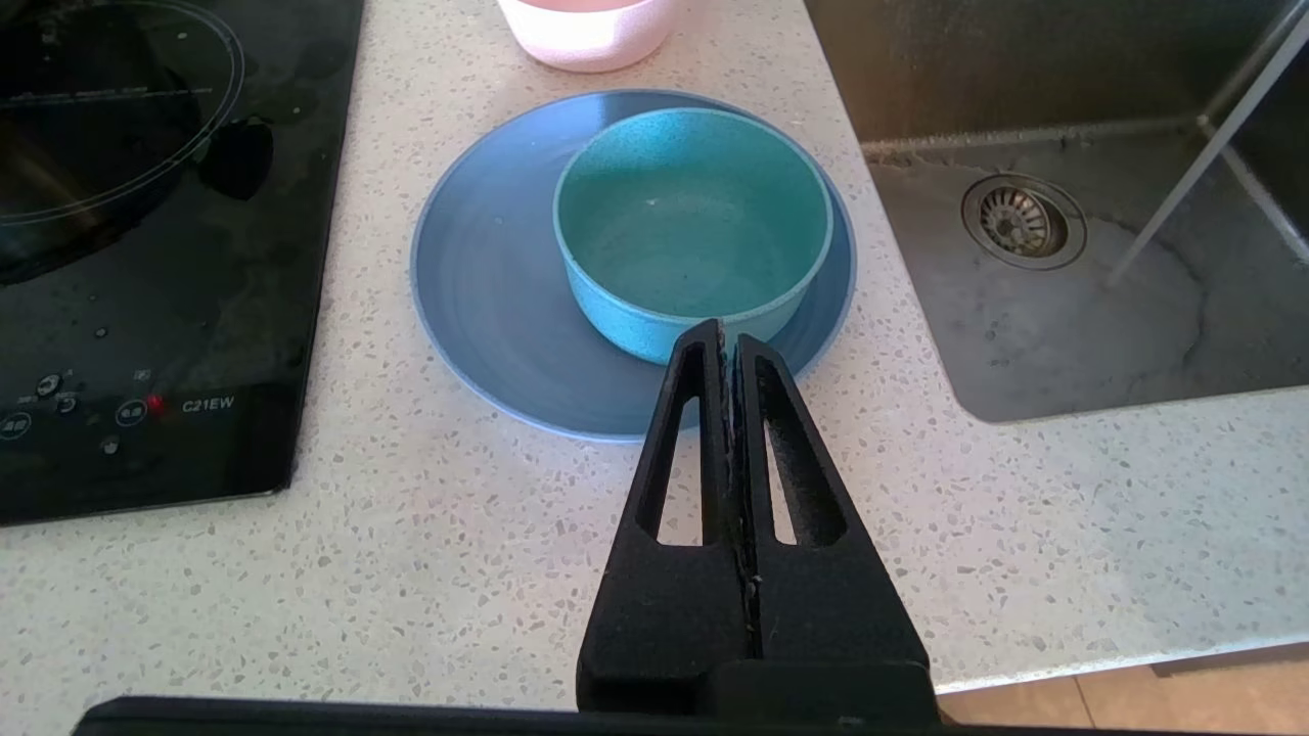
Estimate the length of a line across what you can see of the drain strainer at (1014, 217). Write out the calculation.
True size ≈ 11.6 cm
Edge pixels: (963, 201), (1084, 241)
Apparent size = √((1084 - 963)² + (241 - 201)²) = 127 px
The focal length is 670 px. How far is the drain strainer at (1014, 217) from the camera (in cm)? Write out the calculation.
Depth = focal length · true size / apparent size = 670 · 11.6 / 127 = 61.2 cm
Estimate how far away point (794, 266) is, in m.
0.30
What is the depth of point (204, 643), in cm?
25.0
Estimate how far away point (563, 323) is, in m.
0.31
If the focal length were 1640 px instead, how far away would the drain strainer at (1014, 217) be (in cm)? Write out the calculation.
Depth = focal length · true size / apparent size = 1640 · 11.6 / 127 = 149.8 cm
